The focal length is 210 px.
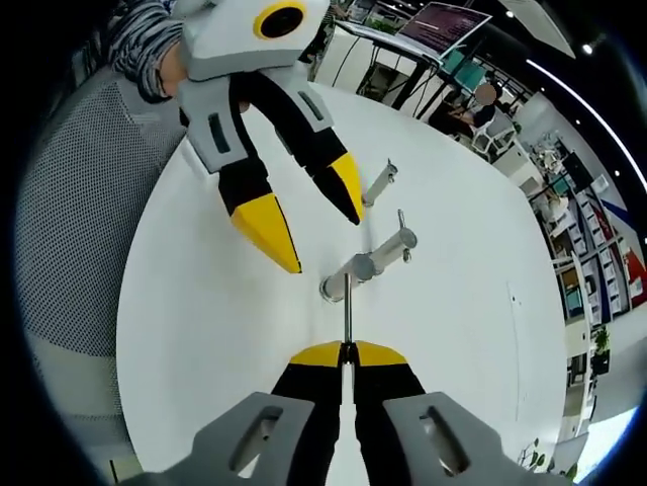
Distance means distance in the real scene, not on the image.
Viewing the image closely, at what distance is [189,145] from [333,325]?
27.7 centimetres

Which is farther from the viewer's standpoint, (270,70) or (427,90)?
(427,90)

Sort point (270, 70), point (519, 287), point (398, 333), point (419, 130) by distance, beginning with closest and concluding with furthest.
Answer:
point (270, 70)
point (398, 333)
point (519, 287)
point (419, 130)

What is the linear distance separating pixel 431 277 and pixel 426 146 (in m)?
0.32

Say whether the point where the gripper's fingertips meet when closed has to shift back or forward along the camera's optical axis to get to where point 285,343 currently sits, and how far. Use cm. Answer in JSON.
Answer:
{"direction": "forward", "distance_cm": 3.5}

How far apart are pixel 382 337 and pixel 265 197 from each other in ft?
0.54

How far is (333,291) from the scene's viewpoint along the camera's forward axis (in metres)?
0.18

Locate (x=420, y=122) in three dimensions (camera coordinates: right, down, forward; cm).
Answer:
(22.3, -33.7, 47.2)

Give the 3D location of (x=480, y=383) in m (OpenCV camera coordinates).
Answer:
(0.203, 0.191, 0.204)

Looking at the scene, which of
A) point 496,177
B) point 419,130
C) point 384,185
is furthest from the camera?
point 496,177

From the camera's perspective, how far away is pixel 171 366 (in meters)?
0.12

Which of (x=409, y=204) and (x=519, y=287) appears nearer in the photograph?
(x=409, y=204)

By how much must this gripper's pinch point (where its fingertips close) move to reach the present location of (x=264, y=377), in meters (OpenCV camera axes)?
(-0.062, 0.042, 0.017)

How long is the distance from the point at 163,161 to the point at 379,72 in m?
2.41

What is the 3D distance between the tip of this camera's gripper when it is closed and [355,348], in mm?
23

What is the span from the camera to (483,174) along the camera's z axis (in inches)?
19.59

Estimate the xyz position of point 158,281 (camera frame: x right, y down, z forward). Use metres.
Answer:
(-0.158, 0.030, 0.139)

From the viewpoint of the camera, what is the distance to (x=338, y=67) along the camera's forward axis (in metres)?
1.36

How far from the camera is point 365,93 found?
192.0cm

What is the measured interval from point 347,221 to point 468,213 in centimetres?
26.8

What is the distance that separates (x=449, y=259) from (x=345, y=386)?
21.5 centimetres

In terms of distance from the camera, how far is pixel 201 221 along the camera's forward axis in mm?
177

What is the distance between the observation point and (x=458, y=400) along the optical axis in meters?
0.18

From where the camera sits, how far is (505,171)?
2.27 meters

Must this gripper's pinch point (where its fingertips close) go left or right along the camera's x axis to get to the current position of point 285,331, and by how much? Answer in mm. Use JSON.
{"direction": "left", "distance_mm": 47}

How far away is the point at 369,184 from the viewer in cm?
27.6

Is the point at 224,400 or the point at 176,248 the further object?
the point at 176,248
